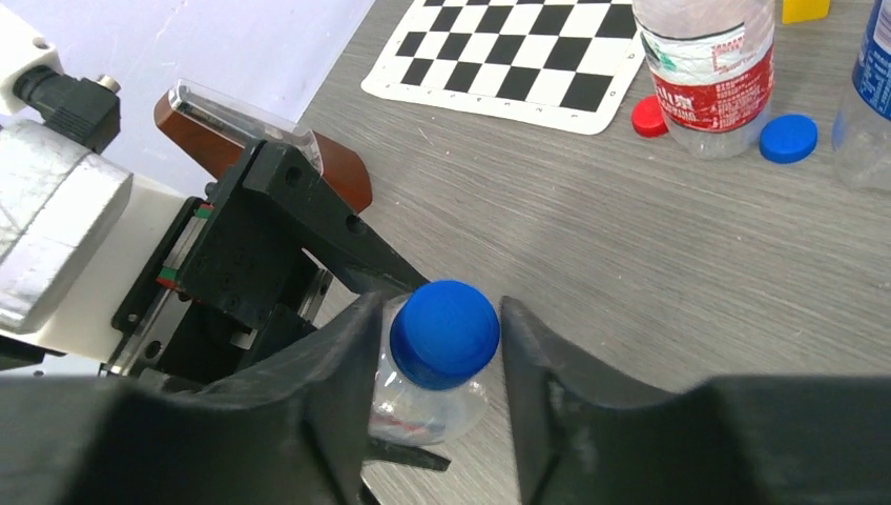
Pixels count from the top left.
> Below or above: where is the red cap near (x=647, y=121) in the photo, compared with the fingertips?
above
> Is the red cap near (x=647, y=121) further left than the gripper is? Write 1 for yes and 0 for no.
0
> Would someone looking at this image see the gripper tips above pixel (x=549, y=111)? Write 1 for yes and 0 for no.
0
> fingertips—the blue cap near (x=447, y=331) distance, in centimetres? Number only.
2.1
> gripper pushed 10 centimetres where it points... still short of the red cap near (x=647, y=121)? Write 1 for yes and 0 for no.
1
